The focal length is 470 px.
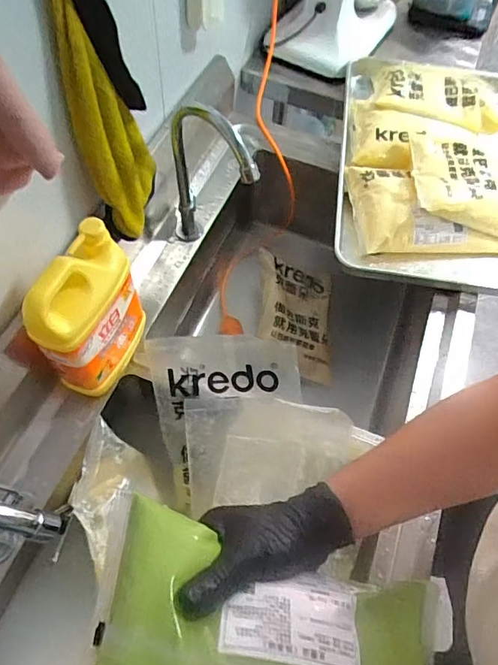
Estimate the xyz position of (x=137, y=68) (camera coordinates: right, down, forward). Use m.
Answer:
(-0.174, -0.410, 0.735)

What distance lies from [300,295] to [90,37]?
0.58 m

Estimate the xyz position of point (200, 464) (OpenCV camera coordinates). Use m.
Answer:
(-0.061, 0.167, 0.598)

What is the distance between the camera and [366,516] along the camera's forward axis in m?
0.39

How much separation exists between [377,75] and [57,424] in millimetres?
922

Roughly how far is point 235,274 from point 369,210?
0.31m

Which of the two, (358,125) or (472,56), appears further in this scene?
(472,56)

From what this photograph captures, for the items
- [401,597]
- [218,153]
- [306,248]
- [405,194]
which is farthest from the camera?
[306,248]

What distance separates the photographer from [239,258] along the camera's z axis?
3.257ft

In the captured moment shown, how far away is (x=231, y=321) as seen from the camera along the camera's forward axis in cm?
96.8

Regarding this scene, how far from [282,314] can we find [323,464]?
1.199ft

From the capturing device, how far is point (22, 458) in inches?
24.54

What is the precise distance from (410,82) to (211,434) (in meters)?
0.81

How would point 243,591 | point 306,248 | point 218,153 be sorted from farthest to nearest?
point 306,248, point 218,153, point 243,591

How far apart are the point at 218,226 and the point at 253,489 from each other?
52.3cm

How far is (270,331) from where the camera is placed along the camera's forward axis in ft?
2.84

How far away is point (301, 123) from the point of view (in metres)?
1.32

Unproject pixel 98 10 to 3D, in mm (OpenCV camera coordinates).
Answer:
(-157, -334, 492)

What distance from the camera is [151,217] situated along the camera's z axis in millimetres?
826

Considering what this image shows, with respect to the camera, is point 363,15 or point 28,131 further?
point 363,15

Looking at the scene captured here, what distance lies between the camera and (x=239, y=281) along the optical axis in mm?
993

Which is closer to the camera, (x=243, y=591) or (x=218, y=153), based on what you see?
(x=243, y=591)

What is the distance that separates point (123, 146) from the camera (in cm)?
60.4
